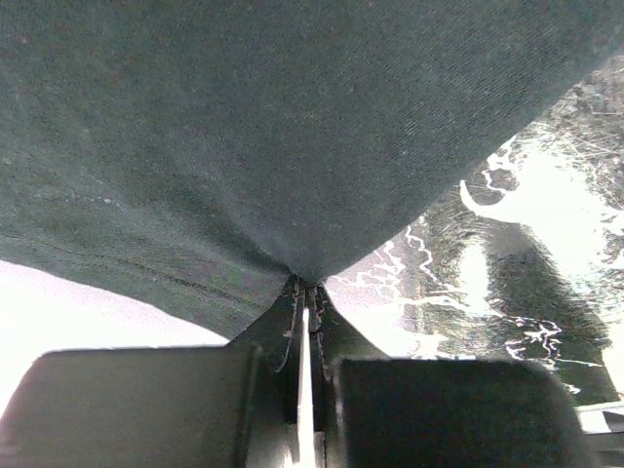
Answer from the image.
Input: What is the depth value of the point at (290, 249)?
(A) 2.4 in (B) 5.0 in (C) 0.6 in (D) 1.2 in
Output: (B)
Input: What is the depth value of the point at (111, 35)?
(A) 3.2 in (B) 1.6 in
Output: (A)
Input: What is the depth value of the point at (320, 217)?
(A) 8.6 in (B) 4.6 in
Output: (B)
Input: What is the depth value of the point at (549, 101)?
(A) 4.7 in (B) 3.3 in
Output: (B)
Input: What is the depth value of the point at (45, 199)?
(A) 10.4 in (B) 4.8 in
Output: (B)
Input: What is the depth value of the point at (365, 326)?
(A) 3.4 in (B) 1.7 in (C) 6.9 in (D) 13.7 in
Output: (C)
Input: How far into the scene is the point at (250, 169), counting from the camera?
(A) 7.3 in (B) 12.7 in (C) 4.2 in (D) 22.0 in
Output: (C)
Input: The point at (365, 326) from the point at (250, 169), distance?
(A) 5.8 in (B) 3.9 in
Output: (B)
